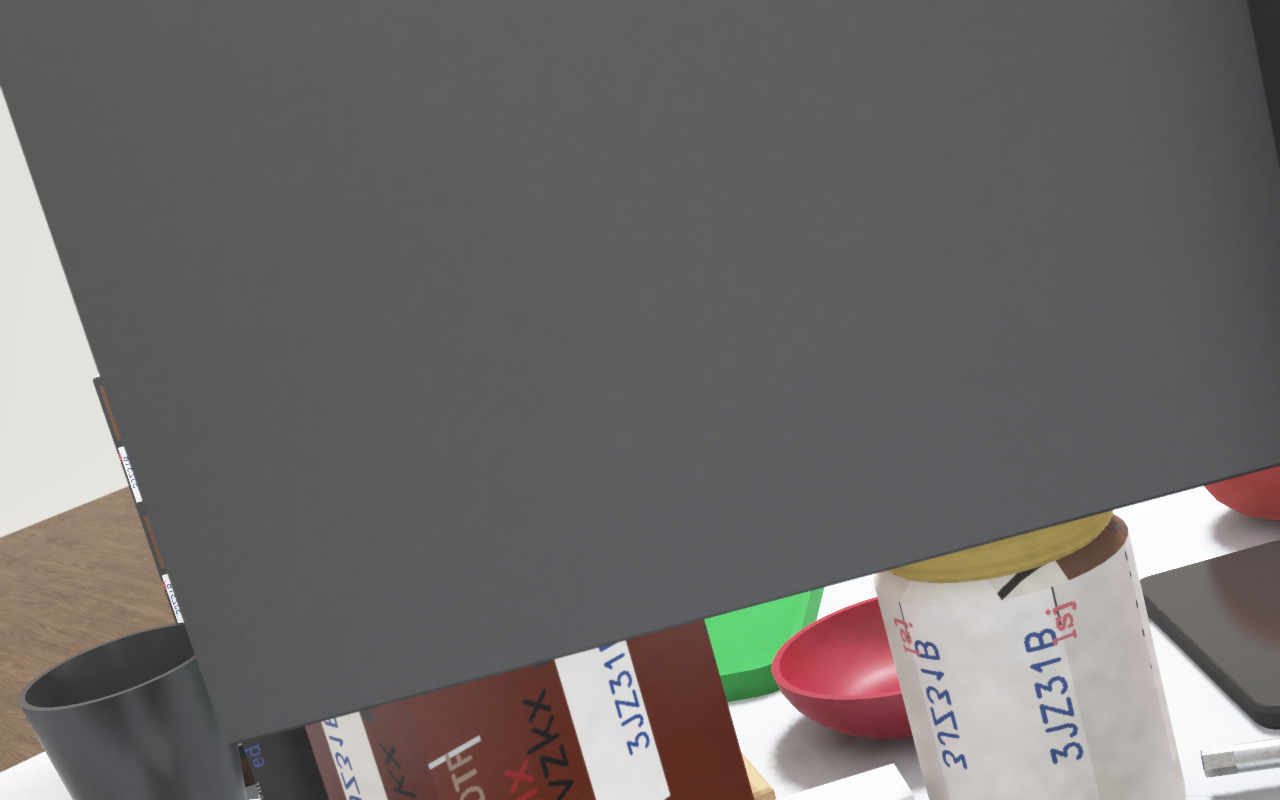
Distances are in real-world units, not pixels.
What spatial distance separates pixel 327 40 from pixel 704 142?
0.08m

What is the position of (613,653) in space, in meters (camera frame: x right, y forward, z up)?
(-0.007, 0.506, -0.068)

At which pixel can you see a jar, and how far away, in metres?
[1033,669], 0.548 metres

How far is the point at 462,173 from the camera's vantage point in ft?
1.34

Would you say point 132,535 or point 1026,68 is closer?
point 1026,68

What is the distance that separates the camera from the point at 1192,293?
0.42m

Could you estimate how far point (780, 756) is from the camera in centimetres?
70.6

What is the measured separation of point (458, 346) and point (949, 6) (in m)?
0.13

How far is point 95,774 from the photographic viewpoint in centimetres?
73.3

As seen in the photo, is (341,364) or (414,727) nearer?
(341,364)

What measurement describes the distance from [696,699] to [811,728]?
0.685 feet

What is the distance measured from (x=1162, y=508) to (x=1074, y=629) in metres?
0.32

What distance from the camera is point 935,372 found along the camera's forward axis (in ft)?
1.38

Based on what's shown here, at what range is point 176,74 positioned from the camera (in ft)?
1.32

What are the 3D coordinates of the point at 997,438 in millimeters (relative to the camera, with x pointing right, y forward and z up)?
(80, 424, -9)

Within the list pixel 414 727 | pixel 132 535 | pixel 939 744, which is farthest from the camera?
pixel 132 535

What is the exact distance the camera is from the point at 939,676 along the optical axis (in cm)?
56.1

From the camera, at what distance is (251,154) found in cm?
40.5
